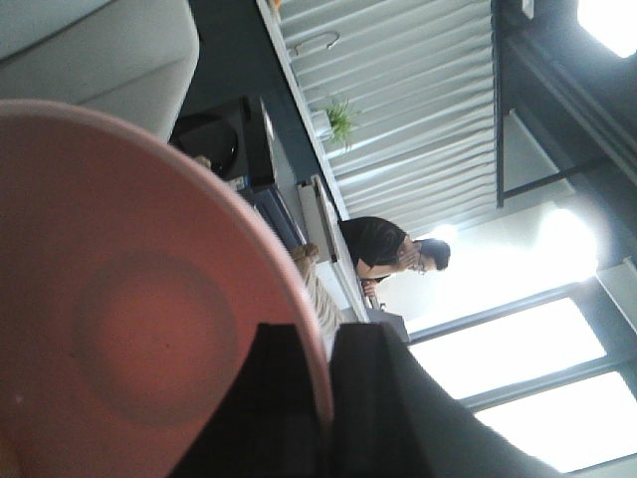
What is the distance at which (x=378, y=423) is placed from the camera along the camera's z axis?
3.20 inches

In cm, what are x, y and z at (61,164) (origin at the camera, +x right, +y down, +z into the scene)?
(-6.4, -1.6, 12.5)

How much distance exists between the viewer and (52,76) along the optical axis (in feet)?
3.028

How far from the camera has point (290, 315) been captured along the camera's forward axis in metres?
0.127

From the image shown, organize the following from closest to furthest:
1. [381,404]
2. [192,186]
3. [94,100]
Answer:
[381,404] → [192,186] → [94,100]

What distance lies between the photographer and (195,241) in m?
0.137

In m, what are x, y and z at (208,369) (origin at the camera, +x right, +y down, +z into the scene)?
(-0.032, 0.043, 0.149)

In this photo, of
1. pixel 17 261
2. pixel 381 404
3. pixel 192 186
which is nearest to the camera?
pixel 381 404

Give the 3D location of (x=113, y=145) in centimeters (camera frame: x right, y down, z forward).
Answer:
(-4.8, -1.9, 11.7)

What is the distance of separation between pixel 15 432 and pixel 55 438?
0.012 metres

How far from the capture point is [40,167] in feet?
0.412

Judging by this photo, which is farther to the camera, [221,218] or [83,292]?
[83,292]

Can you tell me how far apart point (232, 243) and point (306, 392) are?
0.053 m

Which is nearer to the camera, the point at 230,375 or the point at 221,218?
the point at 221,218

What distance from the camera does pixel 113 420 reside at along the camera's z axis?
0.155 meters

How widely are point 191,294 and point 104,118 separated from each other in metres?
0.061

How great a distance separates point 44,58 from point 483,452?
3.428 feet

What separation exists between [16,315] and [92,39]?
0.915 meters

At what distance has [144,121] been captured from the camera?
38.50 inches

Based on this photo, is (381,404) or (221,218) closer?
(381,404)

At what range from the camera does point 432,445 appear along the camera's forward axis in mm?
69

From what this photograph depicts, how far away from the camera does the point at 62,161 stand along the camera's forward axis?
12.4 centimetres

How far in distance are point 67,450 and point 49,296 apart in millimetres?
47
